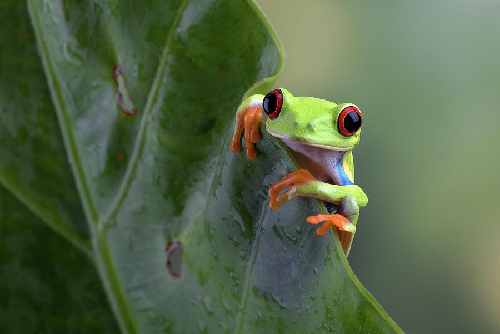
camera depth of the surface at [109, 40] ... 14.7 centimeters
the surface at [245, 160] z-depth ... 13.2 centimeters
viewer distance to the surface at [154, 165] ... 15.2 centimeters
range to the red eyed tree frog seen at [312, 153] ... 13.7 centimeters
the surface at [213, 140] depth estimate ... 15.5 centimeters
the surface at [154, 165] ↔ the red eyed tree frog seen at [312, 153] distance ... 4.0 centimeters
